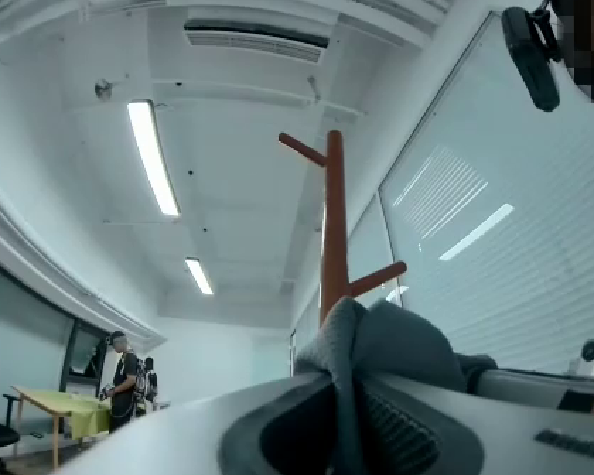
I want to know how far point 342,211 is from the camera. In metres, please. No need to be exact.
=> about 0.25 m
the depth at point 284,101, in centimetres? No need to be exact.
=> about 171 cm
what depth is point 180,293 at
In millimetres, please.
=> about 3997 mm
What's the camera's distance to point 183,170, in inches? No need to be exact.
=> about 90 in
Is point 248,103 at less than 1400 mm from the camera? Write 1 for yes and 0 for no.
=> 0
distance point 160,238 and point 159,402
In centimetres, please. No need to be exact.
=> about 273 cm
